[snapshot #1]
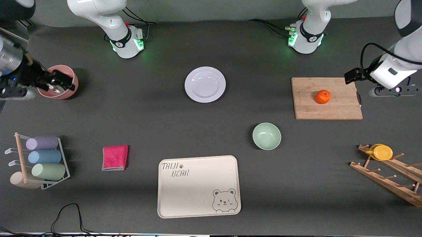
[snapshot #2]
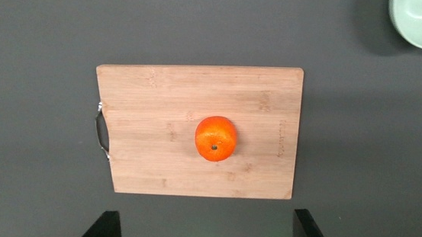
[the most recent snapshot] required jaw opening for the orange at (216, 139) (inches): 2.5
